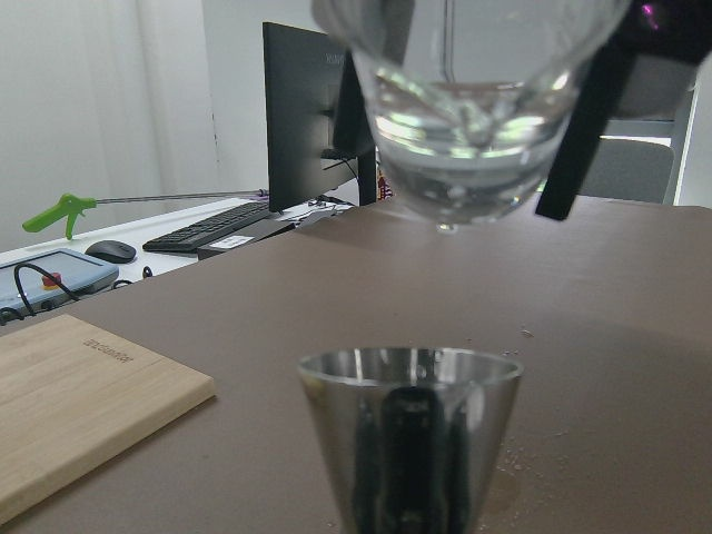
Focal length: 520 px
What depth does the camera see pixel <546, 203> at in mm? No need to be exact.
113 mm.
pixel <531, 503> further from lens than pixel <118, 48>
No.
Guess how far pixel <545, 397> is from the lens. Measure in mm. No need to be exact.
429 mm.
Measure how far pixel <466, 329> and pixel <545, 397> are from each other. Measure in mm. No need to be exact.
135 mm.
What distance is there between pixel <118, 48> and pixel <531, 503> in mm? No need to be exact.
2575 mm.
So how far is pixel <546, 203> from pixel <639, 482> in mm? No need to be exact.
306 mm.
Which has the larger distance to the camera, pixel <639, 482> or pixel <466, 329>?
Pixel <466, 329>.
